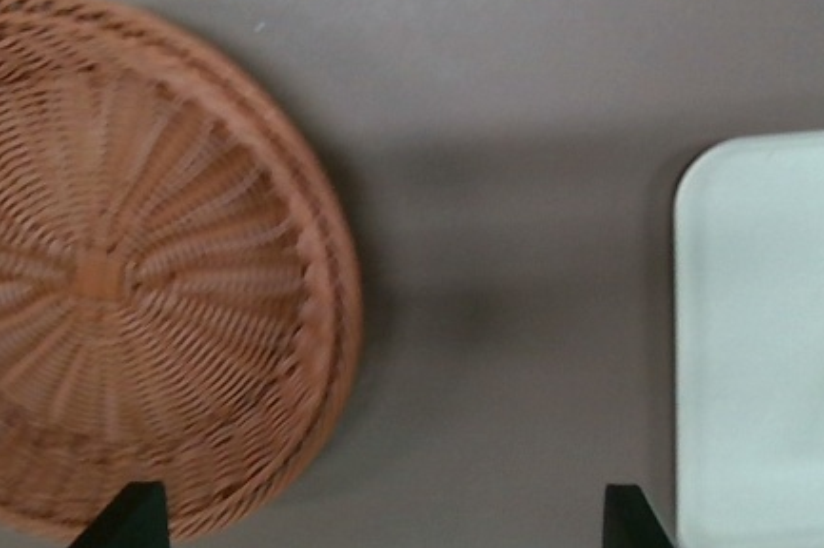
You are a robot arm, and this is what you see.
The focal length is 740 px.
### You're trying to reach the round woven wicker basket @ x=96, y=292. Move left or right?
Left.

### From the fingertips, how far forward (along the gripper axis) is the round woven wicker basket?
24.6 cm.

